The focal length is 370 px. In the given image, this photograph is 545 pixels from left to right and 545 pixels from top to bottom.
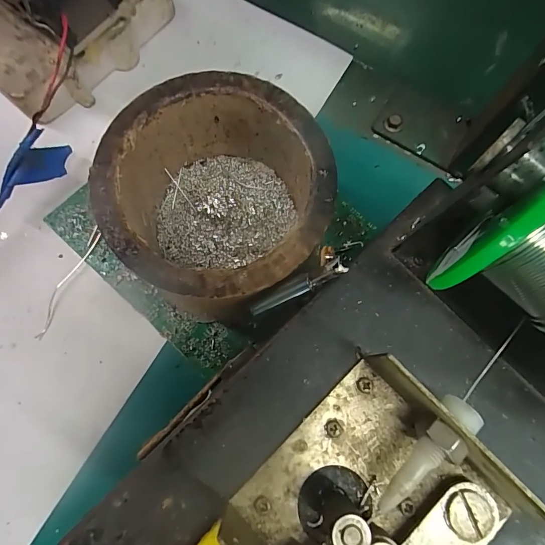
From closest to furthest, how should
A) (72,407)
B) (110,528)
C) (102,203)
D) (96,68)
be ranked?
(110,528)
(102,203)
(72,407)
(96,68)

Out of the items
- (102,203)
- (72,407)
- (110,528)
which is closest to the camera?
(110,528)

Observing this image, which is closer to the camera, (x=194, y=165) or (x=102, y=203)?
(x=102, y=203)

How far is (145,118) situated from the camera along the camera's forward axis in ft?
0.493

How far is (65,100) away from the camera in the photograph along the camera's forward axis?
0.703 feet

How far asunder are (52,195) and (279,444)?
0.581 ft

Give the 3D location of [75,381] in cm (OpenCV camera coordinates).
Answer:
(-9.7, 5.4, 18.3)

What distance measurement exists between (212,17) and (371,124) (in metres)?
0.125

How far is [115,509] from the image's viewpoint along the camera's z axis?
0.362 ft

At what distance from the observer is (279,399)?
4.67 inches

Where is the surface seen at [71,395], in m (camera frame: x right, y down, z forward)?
(-0.098, 0.060, 0.181)

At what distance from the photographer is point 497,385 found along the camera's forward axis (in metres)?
0.122

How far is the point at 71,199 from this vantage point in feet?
0.666

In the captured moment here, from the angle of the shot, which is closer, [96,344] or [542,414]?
[542,414]

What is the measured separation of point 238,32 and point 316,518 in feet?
0.857

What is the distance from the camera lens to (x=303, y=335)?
124 mm

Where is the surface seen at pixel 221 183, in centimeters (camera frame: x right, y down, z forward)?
(-2.7, -4.7, 19.5)

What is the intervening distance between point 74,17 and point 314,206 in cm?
16.4

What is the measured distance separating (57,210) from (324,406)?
174mm

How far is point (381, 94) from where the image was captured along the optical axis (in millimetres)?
226

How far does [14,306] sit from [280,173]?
6.03 inches

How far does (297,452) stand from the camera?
114 mm
